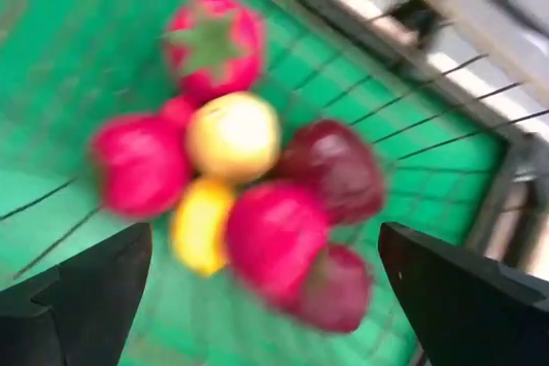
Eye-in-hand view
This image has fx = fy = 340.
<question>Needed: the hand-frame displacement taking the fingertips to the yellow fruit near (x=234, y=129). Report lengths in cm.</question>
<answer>1.6 cm to the left, 1.6 cm up, 10.3 cm forward.</answer>
